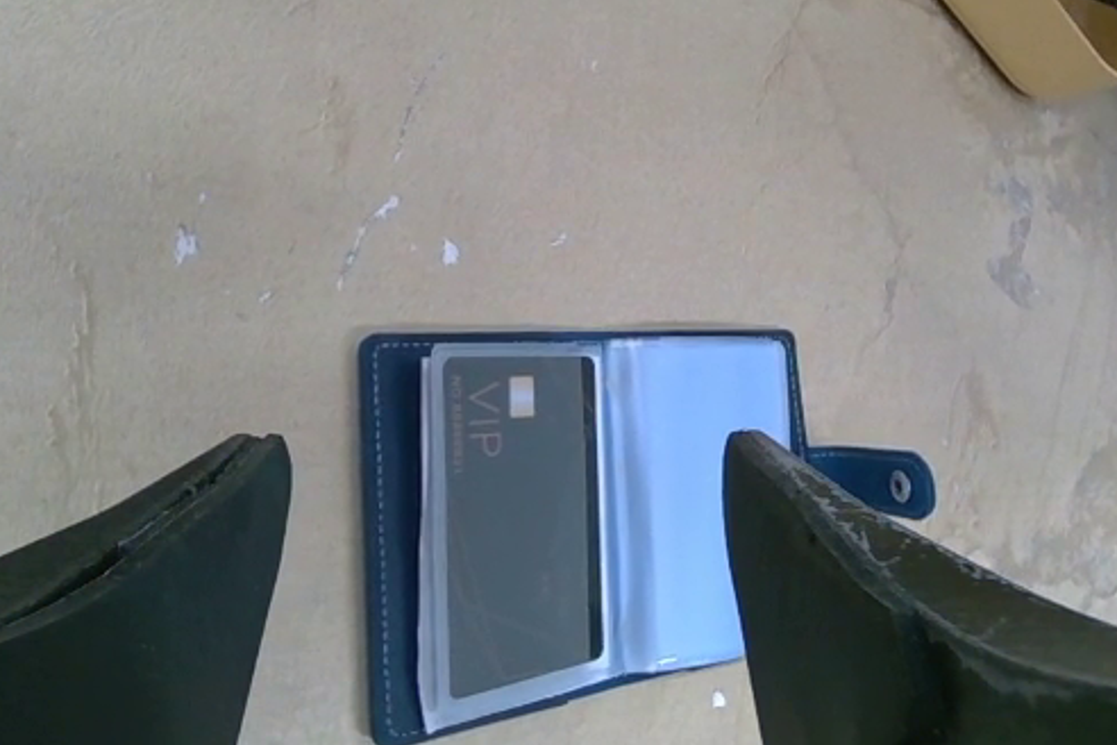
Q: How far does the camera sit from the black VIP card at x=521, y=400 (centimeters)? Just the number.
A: 26.4
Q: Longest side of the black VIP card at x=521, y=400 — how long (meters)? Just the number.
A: 0.085
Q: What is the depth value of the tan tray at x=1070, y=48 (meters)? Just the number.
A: 0.392
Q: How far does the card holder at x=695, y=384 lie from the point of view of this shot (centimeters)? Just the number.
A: 30.0
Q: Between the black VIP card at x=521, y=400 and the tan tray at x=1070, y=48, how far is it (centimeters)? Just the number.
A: 28.3
